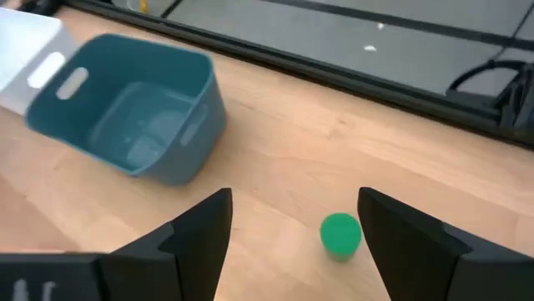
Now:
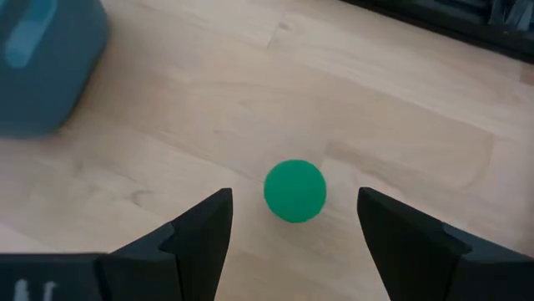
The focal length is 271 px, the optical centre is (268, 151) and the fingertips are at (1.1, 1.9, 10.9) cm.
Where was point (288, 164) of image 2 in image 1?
[335, 215]
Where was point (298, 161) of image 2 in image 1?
[342, 214]
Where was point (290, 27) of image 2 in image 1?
[346, 122]
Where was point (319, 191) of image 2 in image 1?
[357, 234]
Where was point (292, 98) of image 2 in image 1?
[345, 172]
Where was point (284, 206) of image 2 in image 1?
[332, 245]
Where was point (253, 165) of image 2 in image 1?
[312, 217]
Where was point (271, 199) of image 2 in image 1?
[324, 241]
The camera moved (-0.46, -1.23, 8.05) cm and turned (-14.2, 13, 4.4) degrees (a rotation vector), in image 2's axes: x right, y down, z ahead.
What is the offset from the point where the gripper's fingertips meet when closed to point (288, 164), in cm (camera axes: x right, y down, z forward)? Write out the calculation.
Same point in image 1: (335, 215)
Lens distortion: small
Without the rotation = (335, 215) rotated by (14.2, -13, -4.4) degrees = (273, 143)
Parallax in y = 143 - 164 = -21 px
Pixels from centre = 143 - 151 = -8 px
Depth = (focal length * move down - pixels from centre * move ahead) / parallax = (271 * (-1.23) - (-8) * 8.05) / (-21) = (-333.33 - (-64.4)) / (-21) = -268.93 / (-21) = 12.8 cm
Right of the camera = (x - centre x) * depth / focal length = (288 - 268) * 12.8 / 271 = 0.9 cm
Down from the camera = (y - centre y) * depth / focal length = (164 - 151) * 12.8 / 271 = 0.6 cm
From the fingertips = (right, down, depth) - fingertips = (0.9, 0.6, 12.8) - (1.1, 1.9, 10.9) = (-0.2, -1.3, 1.9) cm
If I closed now, would that point be between the fingertips? no
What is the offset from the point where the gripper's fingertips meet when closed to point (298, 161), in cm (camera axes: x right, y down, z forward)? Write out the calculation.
Same point in image 1: (342, 214)
Lens distortion: small
Without the rotation = (342, 214) rotated by (14.2, -13, -4.4) degrees = (279, 141)
Parallax in y = 141 - 161 = -20 px
Pixels from centre = 141 - 151 = -10 px
Depth = (focal length * move down - pixels from centre * move ahead) / parallax = (271 * (-1.23) - (-10) * 8.05) / (-20) = (-333.33 - (-80.5)) / (-20) = -252.83 / (-20) = 12.6 cm
Right of the camera = (x - centre x) * depth / focal length = (298 - 268) * 12.6 / 271 = 1.4 cm
Down from the camera = (y - centre y) * depth / focal length = (161 - 151) * 12.6 / 271 = 0.5 cm
From the fingertips = (right, down, depth) - fingertips = (1.4, 0.5, 12.6) - (1.1, 1.9, 10.9) = (0.3, -1.4, 1.7) cm
If I closed now, would that point be between the fingertips? no
